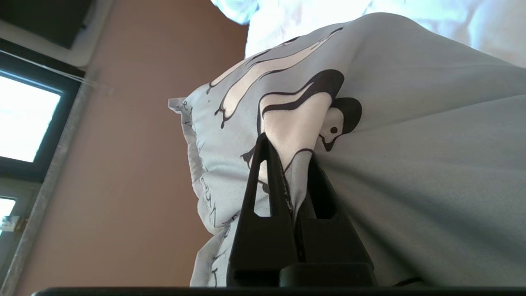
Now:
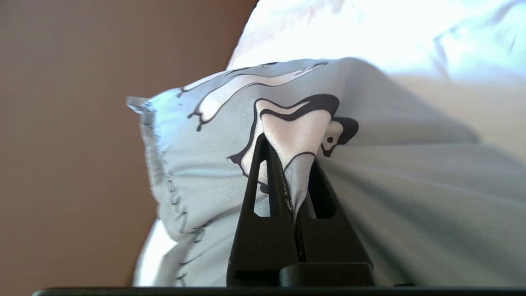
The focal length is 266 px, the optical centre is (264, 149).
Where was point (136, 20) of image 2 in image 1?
[169, 88]
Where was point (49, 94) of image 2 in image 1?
[132, 164]
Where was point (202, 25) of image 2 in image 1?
[216, 69]
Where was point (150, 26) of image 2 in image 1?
[179, 87]
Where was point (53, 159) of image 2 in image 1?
[150, 210]
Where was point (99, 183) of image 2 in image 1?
[186, 218]
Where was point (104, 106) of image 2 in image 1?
[169, 159]
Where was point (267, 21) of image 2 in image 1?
[257, 47]
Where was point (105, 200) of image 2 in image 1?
[194, 230]
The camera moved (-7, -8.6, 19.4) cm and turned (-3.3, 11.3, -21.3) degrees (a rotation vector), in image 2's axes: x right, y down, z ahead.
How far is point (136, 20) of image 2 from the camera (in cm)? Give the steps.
Match in image 1: (169, 88)
Lens distortion: small
Without the rotation = (169, 88) rotated by (3.3, -11.3, 21.3) degrees = (139, 22)
Parallax in x = 139 - 136 = 3 px, too small to triangulate
Estimated depth ≈ 132.9 cm
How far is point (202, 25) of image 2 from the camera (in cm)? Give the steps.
Match in image 1: (216, 69)
Lens distortion: small
Without the rotation = (216, 69) rotated by (3.3, -11.3, 21.3) degrees = (197, 25)
Parallax in x = 197 - 202 = -5 px, too small to triangulate
Estimated depth ≈ 165.8 cm
